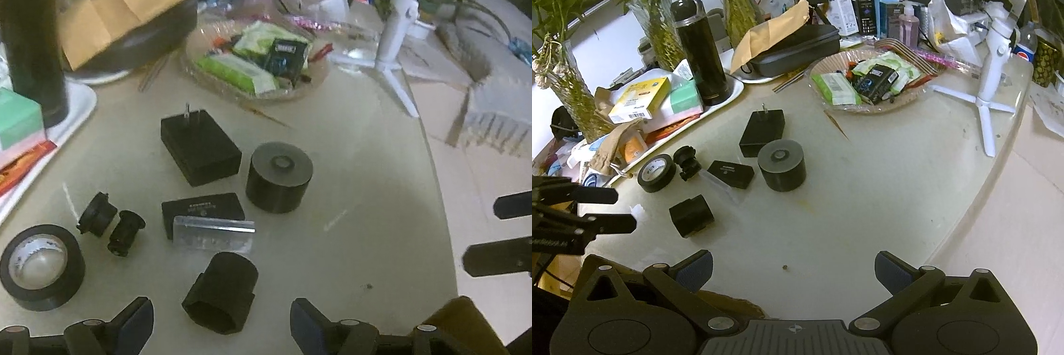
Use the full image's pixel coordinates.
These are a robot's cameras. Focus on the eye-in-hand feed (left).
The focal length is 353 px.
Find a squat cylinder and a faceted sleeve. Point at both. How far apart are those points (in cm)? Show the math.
Squat cylinder: at (279, 176), depth ~ 30.7 cm
Faceted sleeve: at (222, 292), depth ~ 23.1 cm
Gap in the image plane ~ 10.1 cm
Depth gap = 30.7 - 23.1 = 7.6 cm
Distance = sqrt(gap in the image plane**2 + depth gap**2) = sqrt(10.1**2 + 7.6**2) = 12.6 cm
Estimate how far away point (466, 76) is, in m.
1.127
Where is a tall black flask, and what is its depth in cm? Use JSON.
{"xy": [31, 27], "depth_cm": 27.7}
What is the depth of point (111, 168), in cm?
34.7
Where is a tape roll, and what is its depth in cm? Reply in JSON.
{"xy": [41, 268], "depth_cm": 26.9}
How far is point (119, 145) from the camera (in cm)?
36.9
